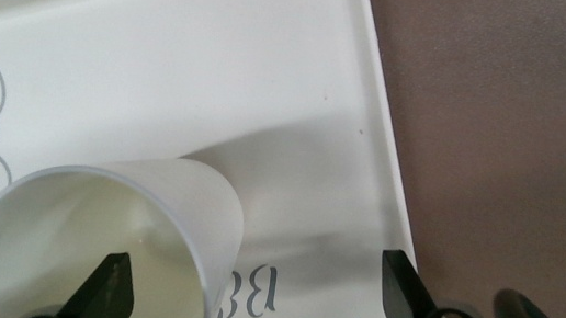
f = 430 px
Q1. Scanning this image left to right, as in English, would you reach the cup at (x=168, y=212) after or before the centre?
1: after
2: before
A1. 2: before

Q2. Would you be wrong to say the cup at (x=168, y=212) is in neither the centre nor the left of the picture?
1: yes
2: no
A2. 1: yes

